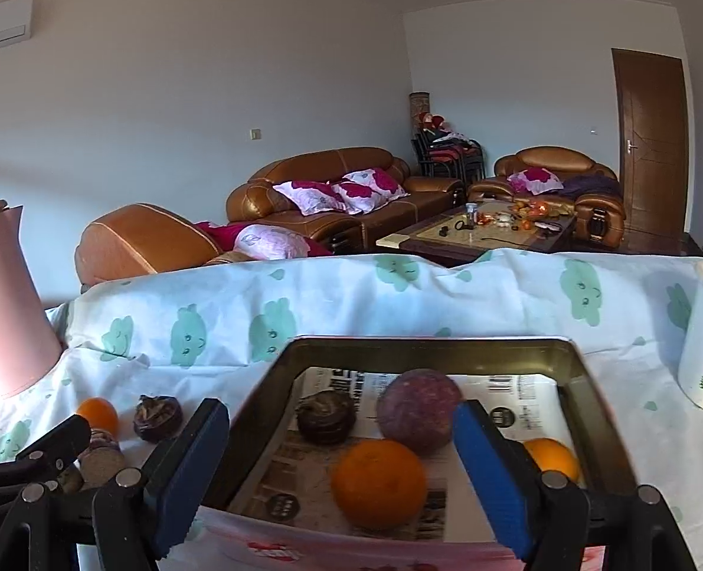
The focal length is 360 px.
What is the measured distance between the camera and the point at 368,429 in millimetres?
221

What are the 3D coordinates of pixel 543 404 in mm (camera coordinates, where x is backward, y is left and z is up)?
(-215, -133, -80)

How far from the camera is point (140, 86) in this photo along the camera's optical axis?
188.5 cm

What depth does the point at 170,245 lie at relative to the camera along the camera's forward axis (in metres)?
1.133

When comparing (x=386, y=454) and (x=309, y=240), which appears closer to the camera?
(x=386, y=454)

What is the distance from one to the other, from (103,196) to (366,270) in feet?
7.537

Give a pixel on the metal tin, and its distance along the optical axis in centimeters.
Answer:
(430, 347), 23.6 centimeters

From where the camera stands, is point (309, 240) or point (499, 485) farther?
point (309, 240)

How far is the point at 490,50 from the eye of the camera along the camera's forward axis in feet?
11.396

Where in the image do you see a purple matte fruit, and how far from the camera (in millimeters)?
(421,410), 178 millimeters

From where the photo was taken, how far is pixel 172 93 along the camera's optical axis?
208.2 cm

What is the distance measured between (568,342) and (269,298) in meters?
0.251

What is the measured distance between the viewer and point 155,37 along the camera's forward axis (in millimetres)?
1842

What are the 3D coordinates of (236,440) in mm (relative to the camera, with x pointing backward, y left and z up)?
(-176, 62, -83)

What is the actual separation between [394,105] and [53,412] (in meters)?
4.502

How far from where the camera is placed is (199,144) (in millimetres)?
2356

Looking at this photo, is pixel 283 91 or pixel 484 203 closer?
pixel 484 203

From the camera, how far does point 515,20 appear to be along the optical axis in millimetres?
3112

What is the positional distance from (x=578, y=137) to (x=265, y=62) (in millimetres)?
3336
